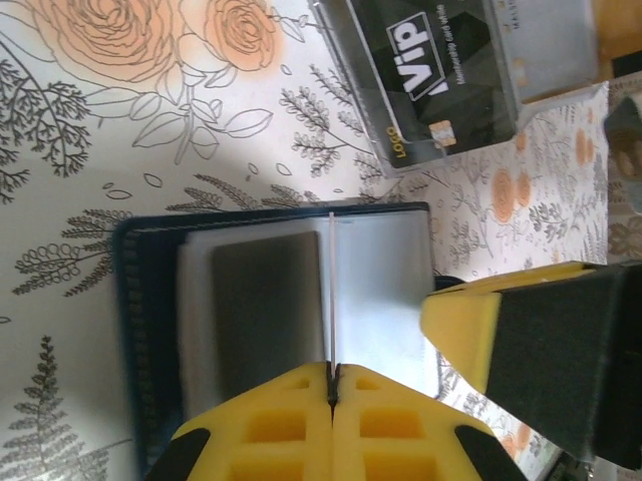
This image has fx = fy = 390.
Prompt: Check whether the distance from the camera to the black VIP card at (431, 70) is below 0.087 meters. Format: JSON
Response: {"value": false}

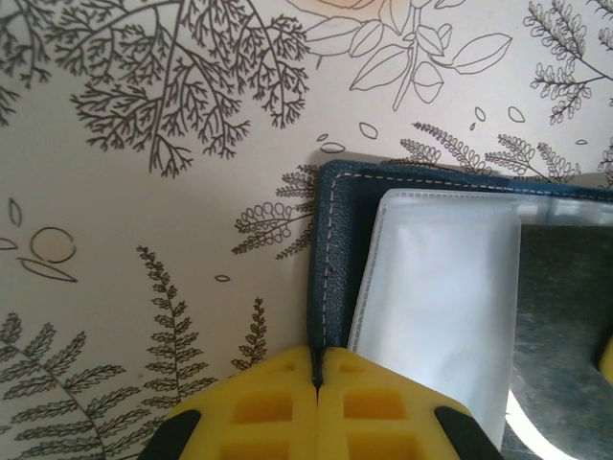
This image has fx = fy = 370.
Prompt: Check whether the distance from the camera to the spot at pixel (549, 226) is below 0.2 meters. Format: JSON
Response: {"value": true}

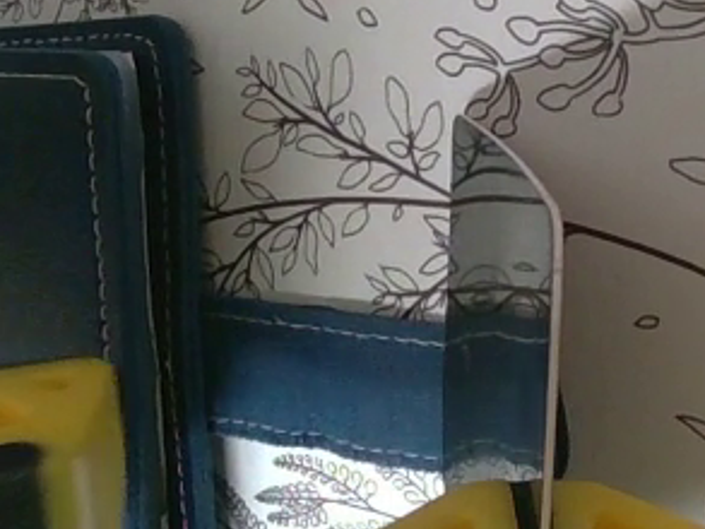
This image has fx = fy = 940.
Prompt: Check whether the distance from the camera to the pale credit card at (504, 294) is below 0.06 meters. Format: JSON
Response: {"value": false}

